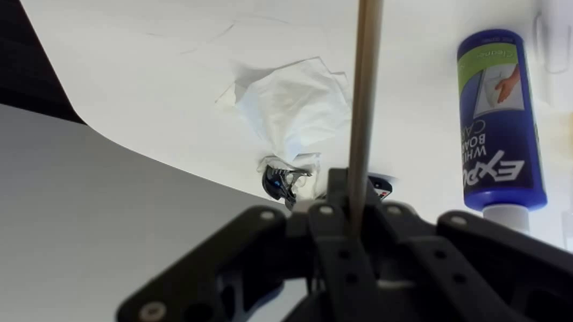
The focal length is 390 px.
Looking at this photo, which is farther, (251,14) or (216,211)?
(216,211)

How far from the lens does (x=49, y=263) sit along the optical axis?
2072 mm

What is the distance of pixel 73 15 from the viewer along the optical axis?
37.0 centimetres

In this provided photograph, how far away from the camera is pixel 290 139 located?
1.489 feet

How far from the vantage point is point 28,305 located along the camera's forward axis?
6.487ft

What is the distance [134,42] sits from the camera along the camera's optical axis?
0.396m

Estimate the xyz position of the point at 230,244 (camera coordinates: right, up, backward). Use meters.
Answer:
(-0.016, -0.023, -0.108)

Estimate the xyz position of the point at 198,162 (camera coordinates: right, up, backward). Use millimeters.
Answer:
(-154, -3, -685)

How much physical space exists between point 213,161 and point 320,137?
0.258 meters

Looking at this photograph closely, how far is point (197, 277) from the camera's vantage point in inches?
3.76

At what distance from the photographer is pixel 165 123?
56.2cm

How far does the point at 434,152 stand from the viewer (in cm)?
52.9

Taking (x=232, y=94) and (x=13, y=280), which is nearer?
(x=232, y=94)

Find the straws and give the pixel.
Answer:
(367, 73)

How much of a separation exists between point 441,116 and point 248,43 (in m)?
0.230

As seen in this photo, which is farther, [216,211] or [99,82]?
[216,211]

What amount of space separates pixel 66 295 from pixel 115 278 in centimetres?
25.0

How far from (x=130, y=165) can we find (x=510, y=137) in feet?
7.873
